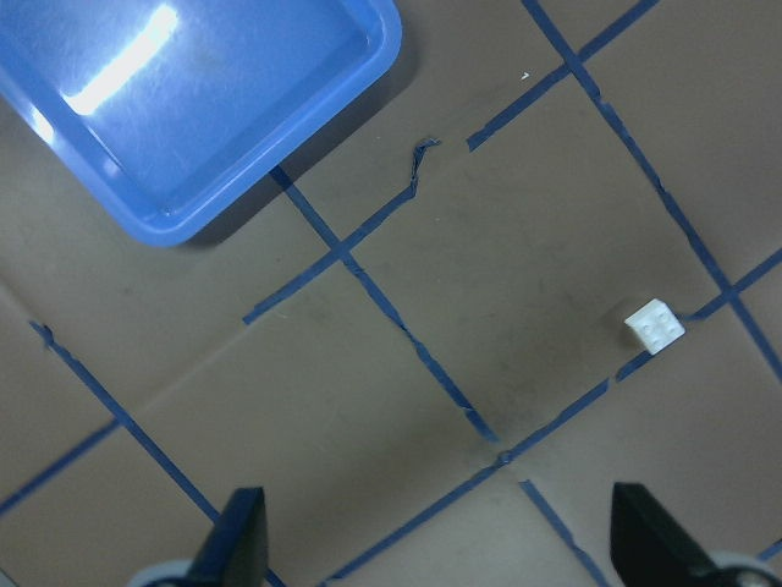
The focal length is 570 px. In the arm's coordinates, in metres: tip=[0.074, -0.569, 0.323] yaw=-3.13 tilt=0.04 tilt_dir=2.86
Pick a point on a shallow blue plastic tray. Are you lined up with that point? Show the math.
Shallow blue plastic tray: at (169, 103)
Spot straight below the gripper: (393, 315)
Error right in the image ≈ -0.174 m
Error up in the image ≈ 0.176 m
Image right, in the arm's axes = (cos(yaw), sin(yaw)) = (cos(-3.13), sin(-3.13)) = (-1.000, -0.012)
Image up, in the arm's axes = (-sin(yaw), cos(yaw)) = (0.012, -1.000)
Move = error right × image right + error up × image up = -0.174 × (-1.000, -0.012) + 0.176 × (0.012, -1.000) = (0.176, -0.174) m
Target = tip + move = (0.074, -0.569) + (0.176, -0.174) = (0.250, -0.743) m
Length of the move = √(0.176² + (-0.174)²) = 0.247 m
Lined up (within 0.02 m)? 0.247 ≥ 0.02, so no
